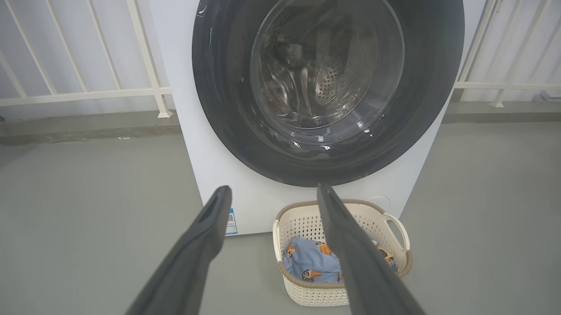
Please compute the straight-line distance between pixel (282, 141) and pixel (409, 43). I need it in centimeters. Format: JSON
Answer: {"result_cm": 29.5}
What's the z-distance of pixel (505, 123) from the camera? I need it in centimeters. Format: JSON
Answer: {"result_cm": 133.1}
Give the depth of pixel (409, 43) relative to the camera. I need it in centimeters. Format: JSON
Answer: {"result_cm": 37.9}
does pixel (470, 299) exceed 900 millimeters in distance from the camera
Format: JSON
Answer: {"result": false}
